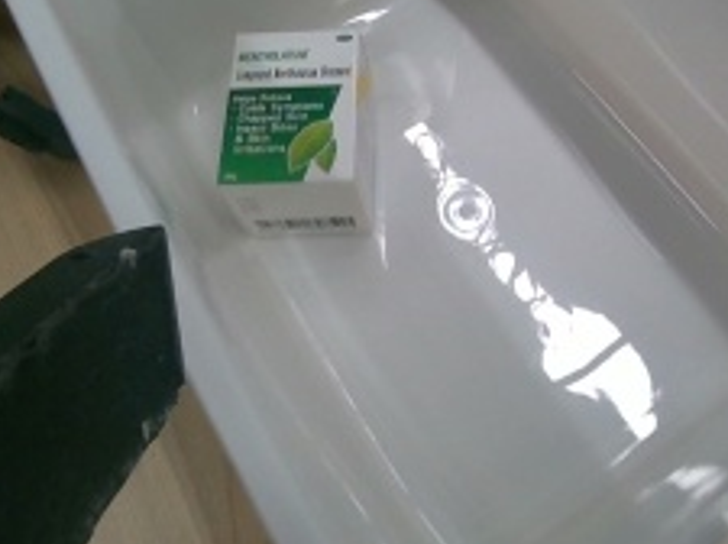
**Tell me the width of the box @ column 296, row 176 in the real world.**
I'd put it at 1.9 inches.

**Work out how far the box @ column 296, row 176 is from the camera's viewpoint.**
Roughly 9.2 inches.

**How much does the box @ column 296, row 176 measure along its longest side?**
It's about 2.8 inches long.

